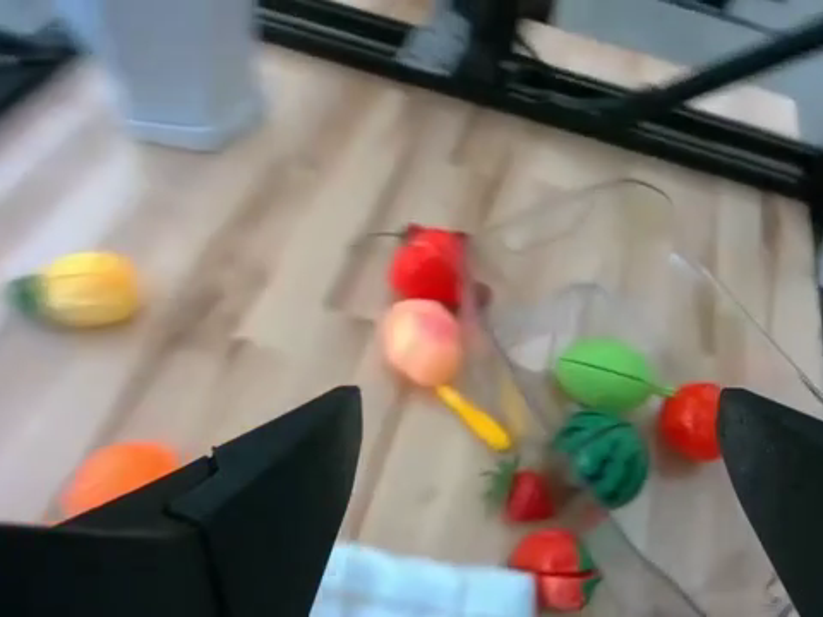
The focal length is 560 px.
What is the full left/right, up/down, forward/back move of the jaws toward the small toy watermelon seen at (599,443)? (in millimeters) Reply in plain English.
54 millimeters right, 132 millimeters down and 193 millimeters forward, relative to the hand.

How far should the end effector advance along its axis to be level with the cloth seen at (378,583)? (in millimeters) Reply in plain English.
About 133 millimeters.

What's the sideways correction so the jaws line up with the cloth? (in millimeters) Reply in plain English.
72 millimeters left.

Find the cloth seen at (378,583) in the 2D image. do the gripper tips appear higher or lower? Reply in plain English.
In the 2D image, the gripper tips appear higher than the cloth seen at (378,583).

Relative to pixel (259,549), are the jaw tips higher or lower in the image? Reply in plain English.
The jaw tips are higher in the image.

